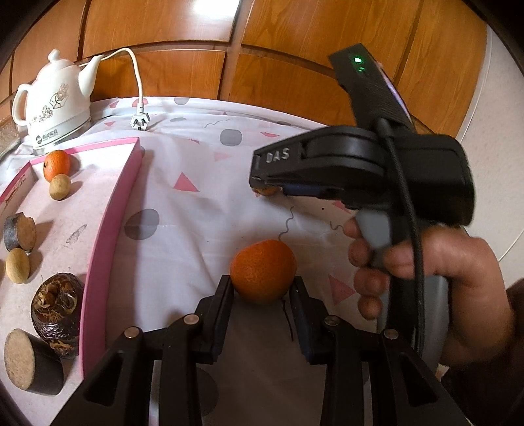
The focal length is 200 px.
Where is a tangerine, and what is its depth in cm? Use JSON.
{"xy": [263, 270], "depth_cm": 10.4}
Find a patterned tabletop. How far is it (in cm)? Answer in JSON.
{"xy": [196, 210], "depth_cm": 16.5}
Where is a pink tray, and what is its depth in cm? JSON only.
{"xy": [108, 236], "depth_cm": 10.2}
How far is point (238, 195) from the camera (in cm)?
19.6
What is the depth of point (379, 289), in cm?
8.9
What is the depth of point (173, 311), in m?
0.104
